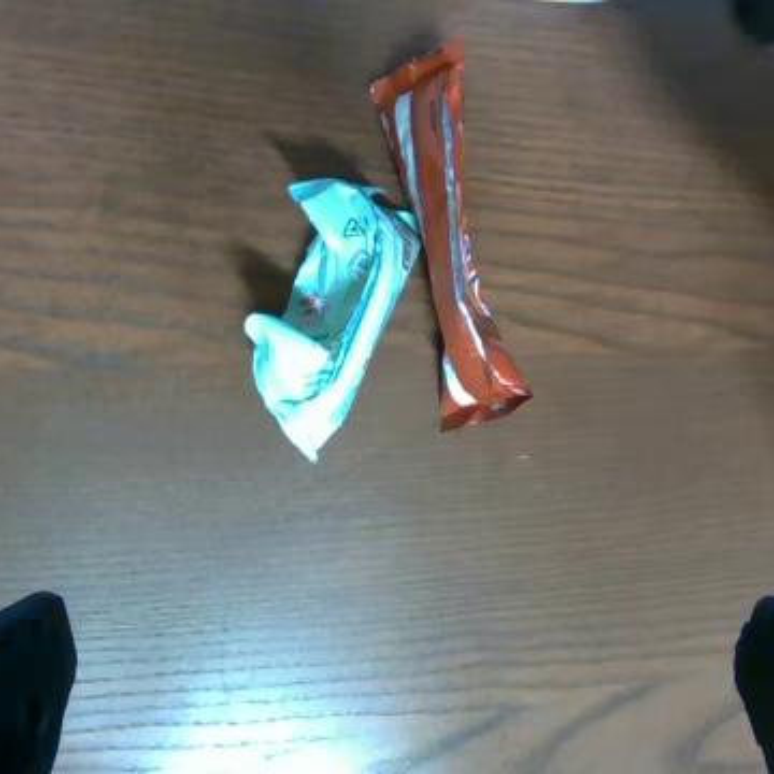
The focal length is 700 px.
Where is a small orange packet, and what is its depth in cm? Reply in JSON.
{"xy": [418, 95], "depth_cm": 31.7}
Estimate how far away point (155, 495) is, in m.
0.311
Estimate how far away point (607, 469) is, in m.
0.373
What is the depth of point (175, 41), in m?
0.316
